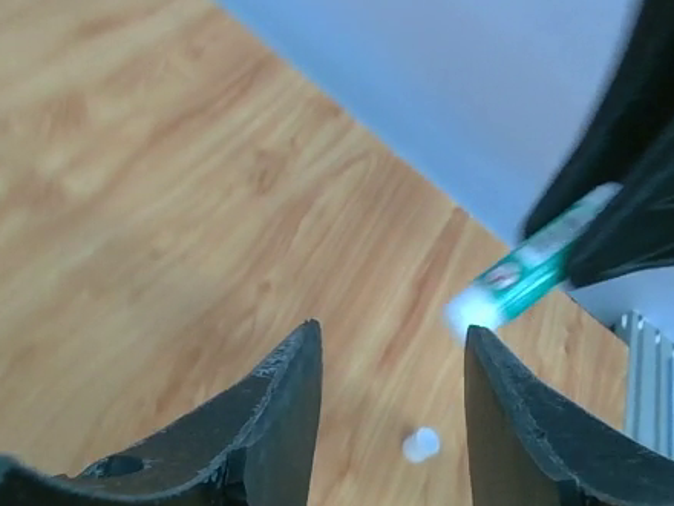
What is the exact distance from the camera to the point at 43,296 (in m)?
0.418

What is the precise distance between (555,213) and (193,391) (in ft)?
0.924

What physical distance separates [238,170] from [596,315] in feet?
1.630

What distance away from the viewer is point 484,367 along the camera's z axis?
11.6cm

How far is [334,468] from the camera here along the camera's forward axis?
0.450 m

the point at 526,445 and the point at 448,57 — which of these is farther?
the point at 448,57

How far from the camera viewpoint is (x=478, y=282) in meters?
0.221

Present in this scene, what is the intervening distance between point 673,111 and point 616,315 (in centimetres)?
62.2

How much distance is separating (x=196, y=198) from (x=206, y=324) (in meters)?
0.113

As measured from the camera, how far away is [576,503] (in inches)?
2.33

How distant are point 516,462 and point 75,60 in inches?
21.45

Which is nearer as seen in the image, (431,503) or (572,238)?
(572,238)

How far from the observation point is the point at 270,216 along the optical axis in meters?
0.557

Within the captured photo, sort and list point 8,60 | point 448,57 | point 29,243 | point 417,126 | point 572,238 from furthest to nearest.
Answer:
point 417,126
point 448,57
point 8,60
point 29,243
point 572,238

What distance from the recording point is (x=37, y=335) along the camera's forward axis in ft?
1.320

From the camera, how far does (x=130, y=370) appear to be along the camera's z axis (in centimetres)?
41.9

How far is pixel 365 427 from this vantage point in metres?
0.482

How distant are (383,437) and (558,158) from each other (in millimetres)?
396

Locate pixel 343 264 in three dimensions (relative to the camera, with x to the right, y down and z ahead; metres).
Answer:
(0.007, 0.010, 0.568)

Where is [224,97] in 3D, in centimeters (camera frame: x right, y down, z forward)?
(-10.0, -14.1, 61.3)

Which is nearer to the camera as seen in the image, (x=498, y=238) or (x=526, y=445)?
(x=526, y=445)

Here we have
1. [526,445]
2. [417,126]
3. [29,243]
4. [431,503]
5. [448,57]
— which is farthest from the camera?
[417,126]

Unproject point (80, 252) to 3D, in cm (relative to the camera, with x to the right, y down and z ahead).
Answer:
(-16.6, 0.0, 44.8)
